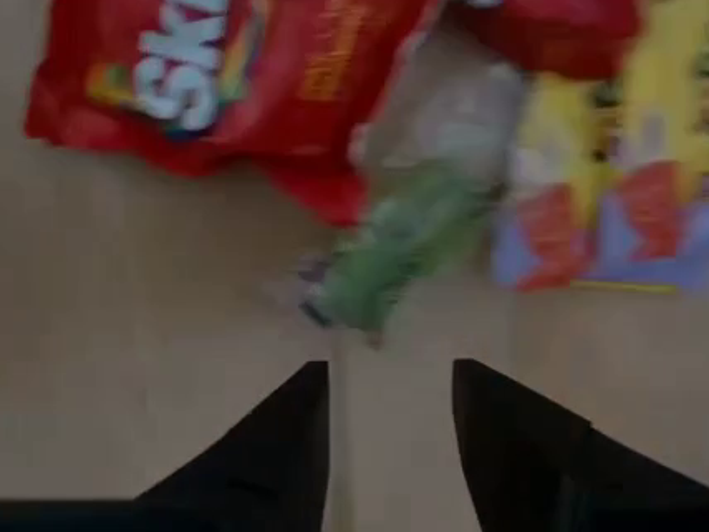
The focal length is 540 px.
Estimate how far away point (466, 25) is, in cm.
11.8
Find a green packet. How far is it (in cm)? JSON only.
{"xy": [421, 231], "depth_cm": 12.0}
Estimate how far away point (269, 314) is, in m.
0.129
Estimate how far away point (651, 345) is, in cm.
16.2
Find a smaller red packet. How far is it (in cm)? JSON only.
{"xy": [565, 32], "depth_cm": 11.2}
